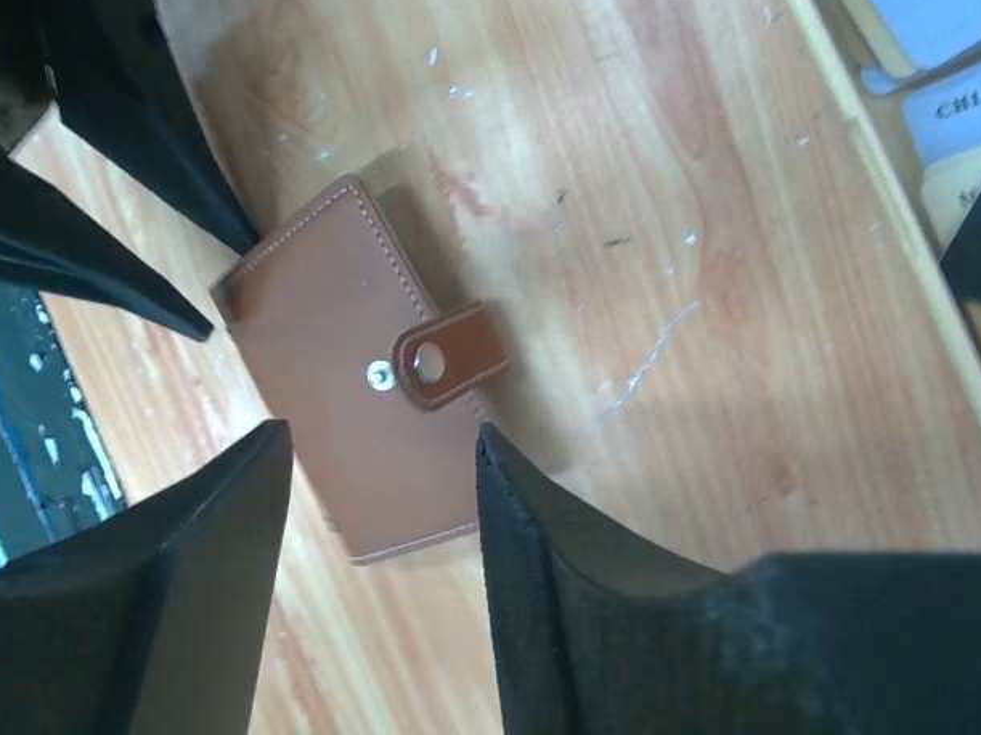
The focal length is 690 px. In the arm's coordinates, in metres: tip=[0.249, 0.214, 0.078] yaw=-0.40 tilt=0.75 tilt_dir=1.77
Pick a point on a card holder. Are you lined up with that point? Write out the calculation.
Card holder: pixel (370, 366)
Spot straight below the gripper: (431, 399)
Gap right in the image ≈ -0.028 m
Gap up in the image ≈ -0.001 m
Image right, in the arm's axes = (cos(yaw), sin(yaw)) = (cos(-0.40), sin(-0.40)) = (0.921, -0.389)
Image up, in the arm's axes = (-sin(yaw), cos(yaw)) = (0.389, 0.921)
Move = gap right × image right + gap up × image up = -0.028 × (0.921, -0.389) + (-0.001) × (0.389, 0.921) = (-0.026, 0.010) m
Target = tip + move = (0.249, 0.214) + (-0.026, 0.010) = (0.223, 0.224) m
Length of the move = √((-0.026)² + 0.010²) = 0.028 m
Lined up (within 0.02 m)? 0.028 ≥ 0.02, so no
